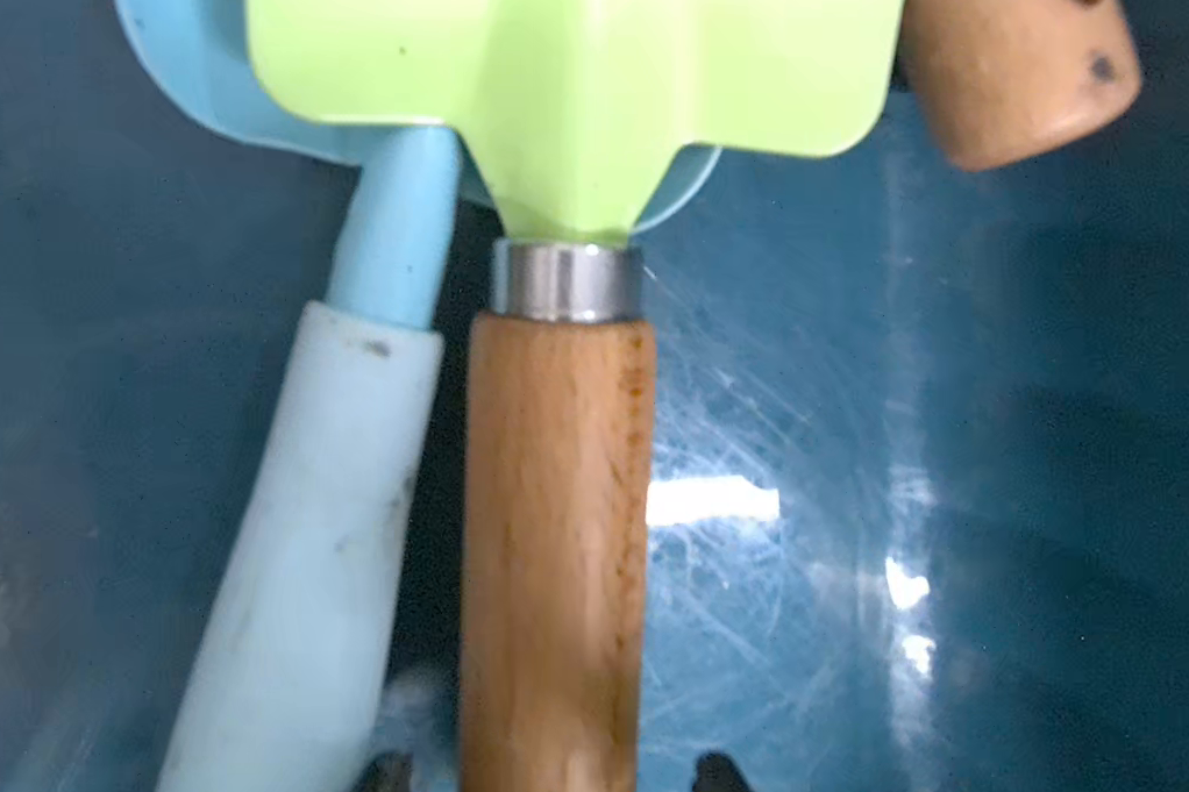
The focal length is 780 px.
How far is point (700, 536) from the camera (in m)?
0.121
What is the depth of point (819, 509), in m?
0.124
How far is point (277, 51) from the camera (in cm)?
8.5
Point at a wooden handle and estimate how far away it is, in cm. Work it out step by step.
Position in the image: (556, 382)
Opposite edges: (462, 658), (640, 666)
Span in the image = sqrt((640 - 462)^2 + (666 - 658)^2) = 178 px
Actual span: about 2.1 cm
Distance from the camera = focal length * actual span / span in the image = 780 * 2.1 / 178 = 9.2 cm
